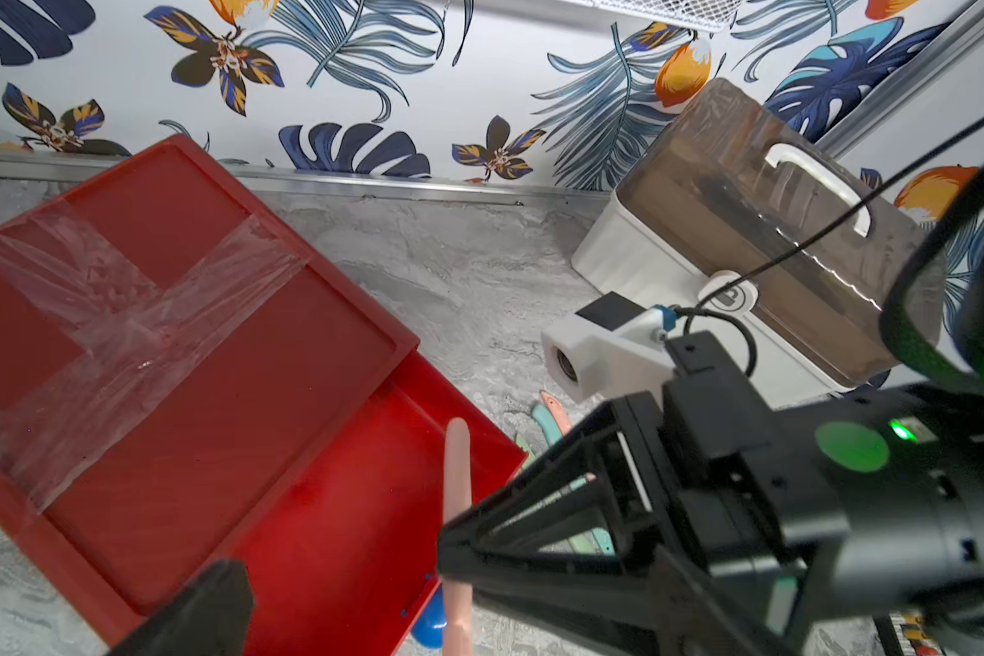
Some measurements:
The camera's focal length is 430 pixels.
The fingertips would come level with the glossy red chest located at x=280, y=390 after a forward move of 13.3 centimetres.
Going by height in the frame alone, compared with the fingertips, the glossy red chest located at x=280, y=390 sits higher.
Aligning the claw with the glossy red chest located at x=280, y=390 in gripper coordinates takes 9.2 centimetres left and 3.9 centimetres down.
